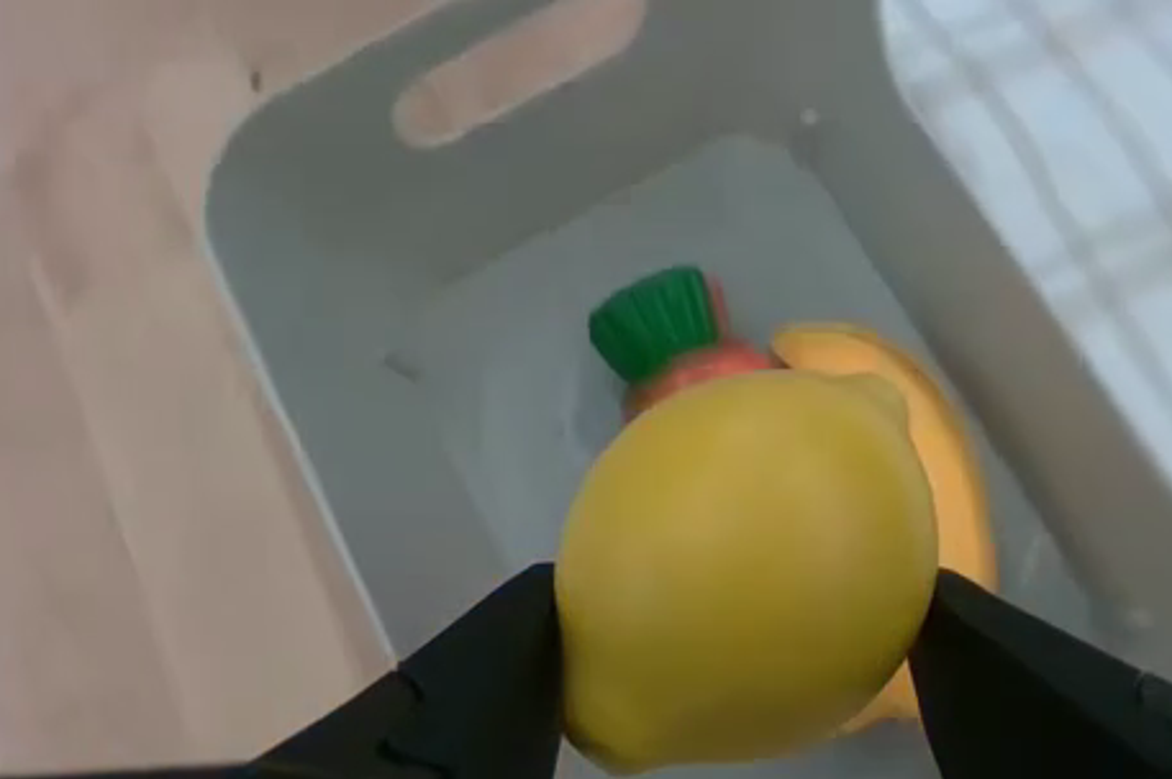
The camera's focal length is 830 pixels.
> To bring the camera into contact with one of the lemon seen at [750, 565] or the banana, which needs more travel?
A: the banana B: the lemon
A
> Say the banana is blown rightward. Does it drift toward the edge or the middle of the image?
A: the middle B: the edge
B
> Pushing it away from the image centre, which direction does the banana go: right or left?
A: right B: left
A
